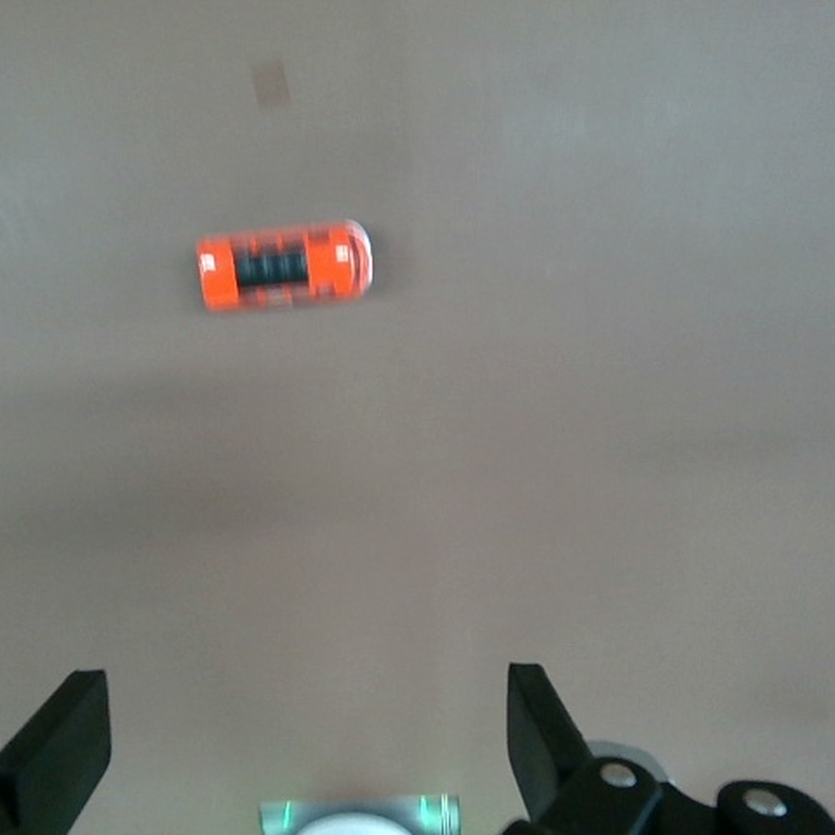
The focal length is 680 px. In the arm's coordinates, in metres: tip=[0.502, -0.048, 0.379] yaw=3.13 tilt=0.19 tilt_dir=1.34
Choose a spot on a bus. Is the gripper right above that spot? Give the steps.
Bus: at (284, 270)
Where the gripper would land: (361, 371)
Error right in the image: about -0.049 m
Error up in the image: about 0.081 m
Image right, in the arm's axes = (cos(yaw), sin(yaw)) = (cos(3.13), sin(3.13)) = (-1.000, 0.012)
Image up, in the arm's axes = (-sin(yaw), cos(yaw)) = (-0.012, -1.000)
Move = error right * image right + error up * image up = -0.049 * (-1.000, 0.012) + 0.081 * (-0.012, -1.000) = (0.048, -0.082) m
Goal = tip + move = (0.502, -0.048) + (0.048, -0.082) = (0.550, -0.130) m
Distance to move = sqrt(0.048^2 + (-0.082)^2) = 0.095 m
Lined up (within 0.02 m)? 0.095 >= 0.02, so no
